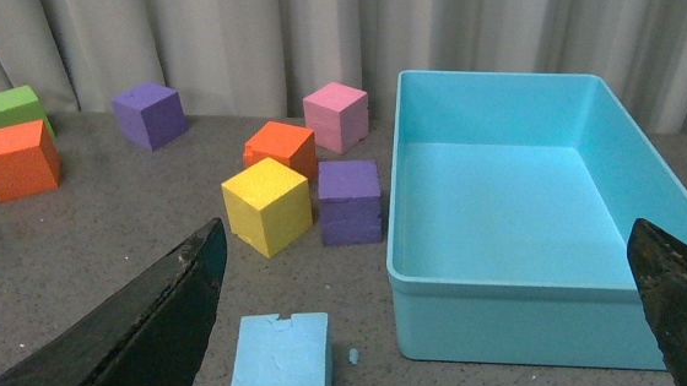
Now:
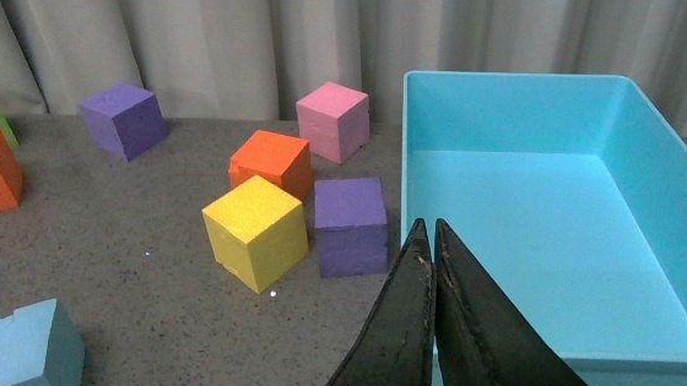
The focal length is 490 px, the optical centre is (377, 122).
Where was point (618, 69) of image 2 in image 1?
[597, 69]
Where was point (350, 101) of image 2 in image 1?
[351, 97]
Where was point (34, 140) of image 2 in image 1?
[69, 133]
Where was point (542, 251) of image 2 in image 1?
[518, 226]
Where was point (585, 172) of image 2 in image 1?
[562, 161]
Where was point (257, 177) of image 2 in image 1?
[268, 158]
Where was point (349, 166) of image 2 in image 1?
[349, 155]
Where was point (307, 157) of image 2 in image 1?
[312, 145]
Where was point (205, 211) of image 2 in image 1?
[224, 185]
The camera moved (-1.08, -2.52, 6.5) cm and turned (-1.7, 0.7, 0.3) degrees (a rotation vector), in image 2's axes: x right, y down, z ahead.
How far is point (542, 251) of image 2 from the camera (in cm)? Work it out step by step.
In image 1: (518, 226)
Lens distortion: small
Corrected for the turn = (518, 226) rotated by (1.7, -0.7, -0.3) degrees = (511, 210)
Shift in y = 210 - 251 = -41 px
Pixels from centre = 210 - 122 = 88 px
Depth = (focal length * move down - pixels from centre * move ahead) / shift = (490 * (-2.52) - 88 * 6.5) / (-41) = (-1234.8 - 572) / (-41) = -1806.8 / (-41) = 44.1 cm
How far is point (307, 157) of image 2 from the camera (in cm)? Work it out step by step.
In image 1: (312, 145)
Lens distortion: small
Corrected for the turn = (312, 145) rotated by (1.7, -0.7, -0.3) degrees = (306, 131)
Shift in y = 131 - 157 = -26 px
Pixels from centre = 131 - 122 = 9 px
Depth = (focal length * move down - pixels from centre * move ahead) / shift = (490 * (-2.52) - 9 * 6.5) / (-26) = (-1234.8 - 58.5) / (-26) = -1293.3 / (-26) = 49.7 cm
